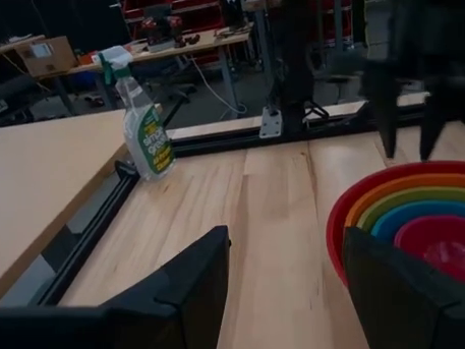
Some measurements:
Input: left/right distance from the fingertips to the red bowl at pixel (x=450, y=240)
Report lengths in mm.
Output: Right by 204 mm.
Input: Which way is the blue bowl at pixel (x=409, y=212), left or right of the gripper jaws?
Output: Right.
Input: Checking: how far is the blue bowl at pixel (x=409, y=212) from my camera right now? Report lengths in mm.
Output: 394 mm.
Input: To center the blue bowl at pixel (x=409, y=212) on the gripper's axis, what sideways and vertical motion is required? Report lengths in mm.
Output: Right by 163 mm / down by 108 mm.
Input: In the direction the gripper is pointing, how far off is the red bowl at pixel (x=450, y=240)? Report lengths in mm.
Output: 238 mm.
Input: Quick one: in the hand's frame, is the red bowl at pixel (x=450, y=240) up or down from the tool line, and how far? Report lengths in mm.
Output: Down by 133 mm.
